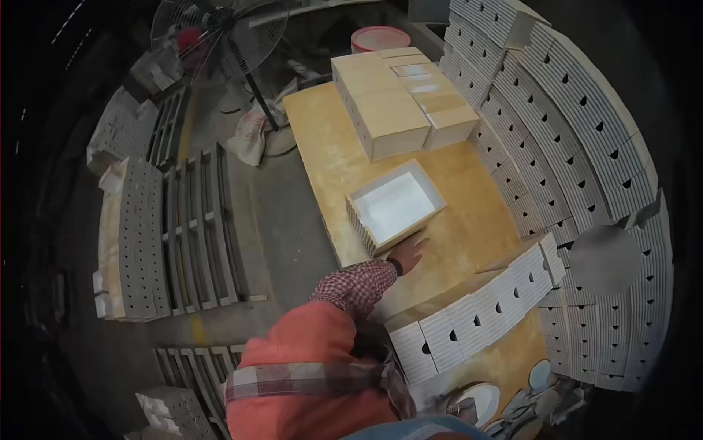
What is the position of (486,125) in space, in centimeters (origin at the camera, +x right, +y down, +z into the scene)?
(47.9, -28.9, 60.0)

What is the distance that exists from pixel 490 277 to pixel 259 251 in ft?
4.037

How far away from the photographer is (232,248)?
134.3cm

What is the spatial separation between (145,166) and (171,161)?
304 mm

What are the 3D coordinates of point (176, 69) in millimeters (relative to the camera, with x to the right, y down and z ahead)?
(-1974, -1686, 1704)

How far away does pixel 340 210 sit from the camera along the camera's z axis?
0.670 m

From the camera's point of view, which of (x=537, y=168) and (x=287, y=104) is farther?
(x=287, y=104)

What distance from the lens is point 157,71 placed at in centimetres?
156.1

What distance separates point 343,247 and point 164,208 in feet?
5.004

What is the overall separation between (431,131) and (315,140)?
388mm

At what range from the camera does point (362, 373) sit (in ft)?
0.611

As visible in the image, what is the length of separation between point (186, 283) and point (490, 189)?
5.735 feet

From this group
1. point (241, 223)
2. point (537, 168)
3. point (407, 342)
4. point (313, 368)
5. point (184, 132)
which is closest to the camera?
point (313, 368)

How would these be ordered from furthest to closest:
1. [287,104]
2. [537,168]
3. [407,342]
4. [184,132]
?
[184,132], [287,104], [537,168], [407,342]

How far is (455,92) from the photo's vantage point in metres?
0.641

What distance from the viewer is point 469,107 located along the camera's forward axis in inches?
24.66

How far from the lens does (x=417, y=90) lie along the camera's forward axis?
65.4 cm

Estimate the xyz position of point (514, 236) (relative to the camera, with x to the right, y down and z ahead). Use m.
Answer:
(0.572, 0.082, 0.590)

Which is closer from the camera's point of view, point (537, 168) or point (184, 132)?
point (537, 168)

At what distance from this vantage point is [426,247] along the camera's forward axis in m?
0.603

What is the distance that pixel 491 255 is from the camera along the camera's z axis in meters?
0.588

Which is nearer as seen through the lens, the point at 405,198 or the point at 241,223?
the point at 405,198

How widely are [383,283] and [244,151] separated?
1385 mm
